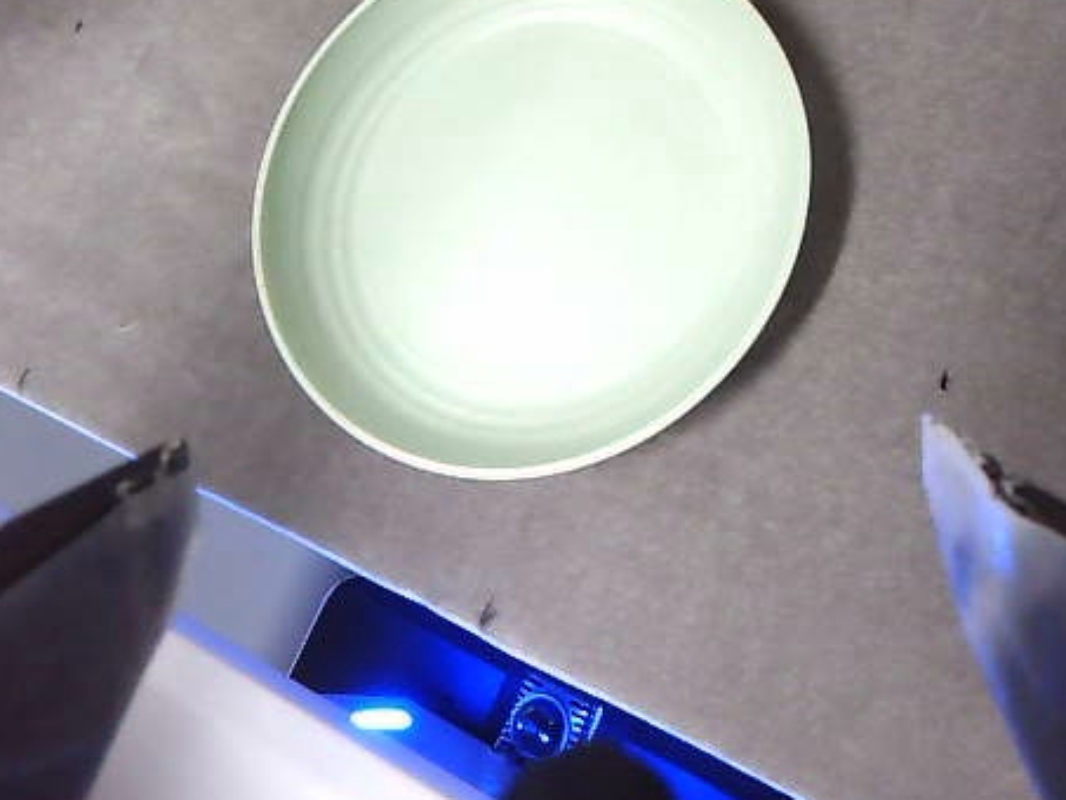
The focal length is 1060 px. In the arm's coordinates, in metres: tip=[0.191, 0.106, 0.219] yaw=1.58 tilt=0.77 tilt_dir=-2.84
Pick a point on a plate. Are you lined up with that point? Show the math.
Plate: at (535, 187)
Where the gripper would land if lowered straight down: (748, 587)
Offset right in the image ≈ -0.069 m
Offset up in the image ≈ 0.137 m
Image right, in the arm's axes = (cos(yaw), sin(yaw)) = (cos(1.58), sin(1.58)) = (-0.009, 1.000)
Image up, in the arm's axes = (-sin(yaw), cos(yaw)) = (-1.000, -0.009)
Move = offset right × image right + offset up × image up = -0.069 × (-0.009, 1.000) + 0.137 × (-1.000, -0.009) = (-0.136, -0.070) m
Goal = tip + move = (0.191, 0.106) + (-0.136, -0.070) = (0.055, 0.036) m
Distance to move = √((-0.136)² + (-0.070)²) = 0.153 m
Lined up (within 0.02 m)? 0.153 ≥ 0.02, so no
